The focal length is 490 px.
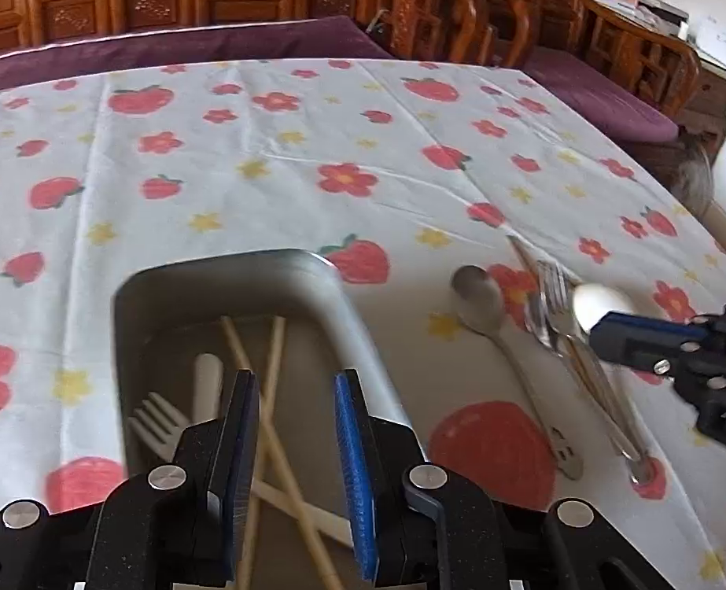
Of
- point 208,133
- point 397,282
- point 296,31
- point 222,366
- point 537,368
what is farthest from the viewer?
point 296,31

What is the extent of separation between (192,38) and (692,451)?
1.17 m

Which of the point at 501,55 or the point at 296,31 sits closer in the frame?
the point at 501,55

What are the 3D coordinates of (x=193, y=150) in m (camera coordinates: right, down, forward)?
(-0.160, -0.137, 0.425)

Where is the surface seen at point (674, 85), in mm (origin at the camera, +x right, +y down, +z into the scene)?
(942, -583, 1110)

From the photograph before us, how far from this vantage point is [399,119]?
1.748 ft

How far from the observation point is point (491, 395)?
0.955 feet

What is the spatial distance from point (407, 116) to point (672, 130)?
3.198 ft

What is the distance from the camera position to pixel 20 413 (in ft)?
0.72

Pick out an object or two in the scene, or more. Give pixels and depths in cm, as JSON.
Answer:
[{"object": "grey metal tray", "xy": [142, 312], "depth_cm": 24.9}, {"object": "metal spoon", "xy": [480, 296], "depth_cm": 33.4}, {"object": "white spoon", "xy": [207, 383], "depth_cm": 24.7}, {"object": "white fork", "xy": [154, 422], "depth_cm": 21.5}]

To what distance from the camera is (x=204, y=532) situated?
71mm

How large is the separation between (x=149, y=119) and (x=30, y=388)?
0.33 m

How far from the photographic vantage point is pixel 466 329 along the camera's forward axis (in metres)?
0.33

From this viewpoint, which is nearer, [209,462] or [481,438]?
[209,462]

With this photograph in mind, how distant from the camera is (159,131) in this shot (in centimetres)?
44.2

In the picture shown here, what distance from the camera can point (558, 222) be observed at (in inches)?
17.34

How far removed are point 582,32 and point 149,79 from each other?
4.896 feet

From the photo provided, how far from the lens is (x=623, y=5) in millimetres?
1395
